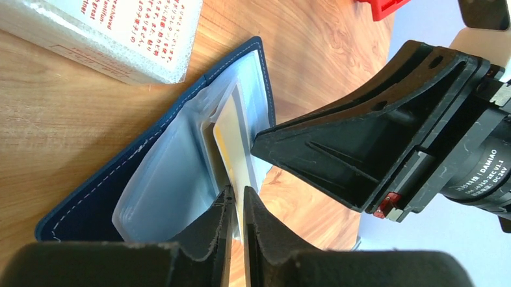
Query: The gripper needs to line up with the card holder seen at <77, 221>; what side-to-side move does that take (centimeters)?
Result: Measured sideways from the fingers, the position of the card holder seen at <77, 221> is 5.8 centimetres left.
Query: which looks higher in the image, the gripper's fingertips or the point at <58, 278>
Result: In the image, the gripper's fingertips appear higher than the point at <58, 278>.
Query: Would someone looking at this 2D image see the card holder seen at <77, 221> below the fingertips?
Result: Yes.
